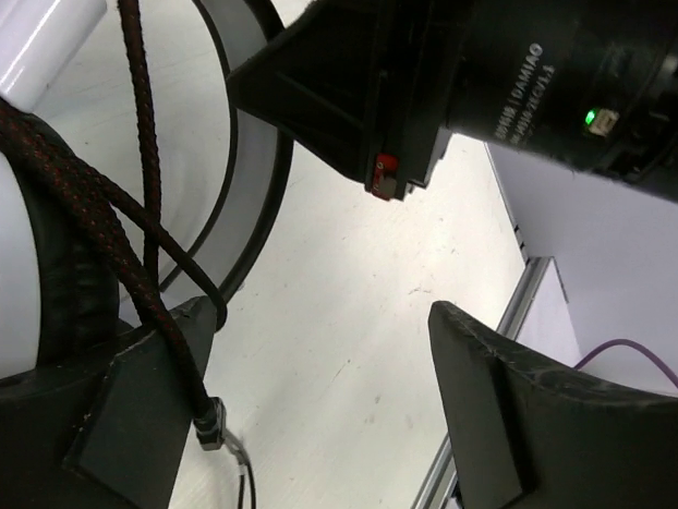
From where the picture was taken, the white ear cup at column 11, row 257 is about 8 cm away.
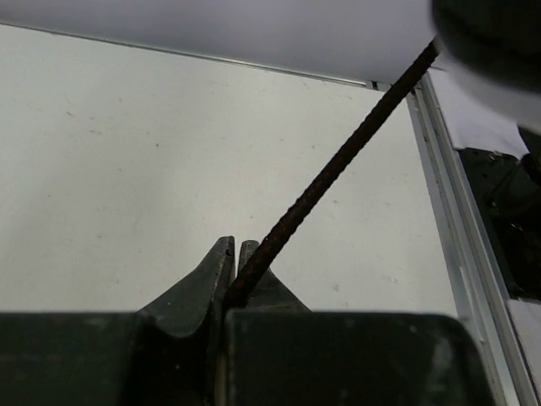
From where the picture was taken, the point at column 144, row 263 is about 32 cm away.
